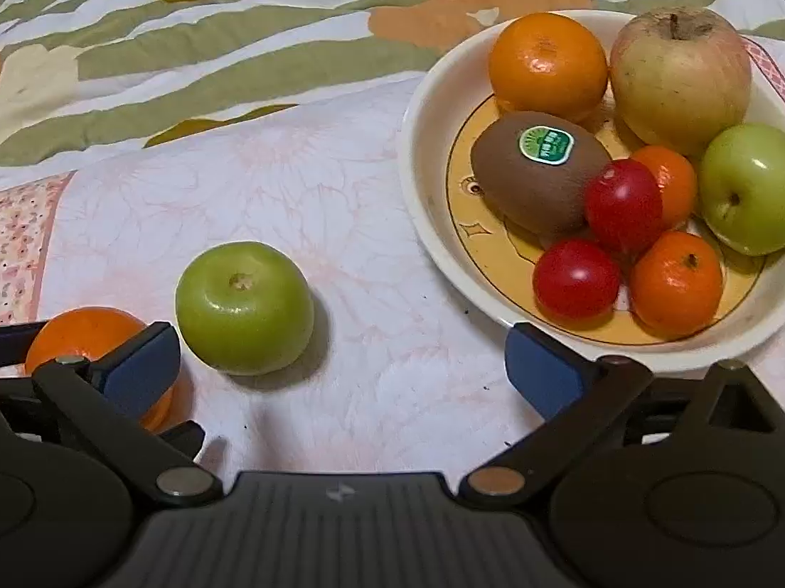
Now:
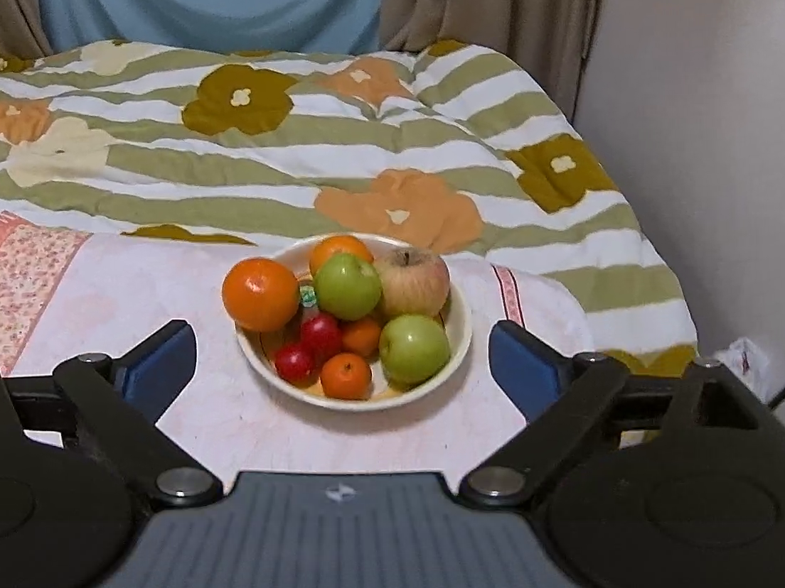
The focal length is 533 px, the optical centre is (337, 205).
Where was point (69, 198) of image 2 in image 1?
[48, 141]
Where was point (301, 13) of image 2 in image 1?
out of view
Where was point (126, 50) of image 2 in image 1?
out of view
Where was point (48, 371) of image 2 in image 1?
hidden
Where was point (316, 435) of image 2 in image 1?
hidden
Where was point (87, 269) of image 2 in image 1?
[80, 233]
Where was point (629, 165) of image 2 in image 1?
out of view
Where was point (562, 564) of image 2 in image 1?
on the gripper
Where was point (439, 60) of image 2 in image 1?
out of view
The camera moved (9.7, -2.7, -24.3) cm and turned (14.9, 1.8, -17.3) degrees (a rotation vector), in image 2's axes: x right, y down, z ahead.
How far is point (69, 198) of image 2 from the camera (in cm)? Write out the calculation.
Match in image 1: (48, 141)
Lens distortion: too large to triangulate
Depth by eye ≈ 92.1 cm
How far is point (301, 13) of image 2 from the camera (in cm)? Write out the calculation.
Match in image 1: out of view, so can't triangulate
Depth by eye ≈ 159.5 cm
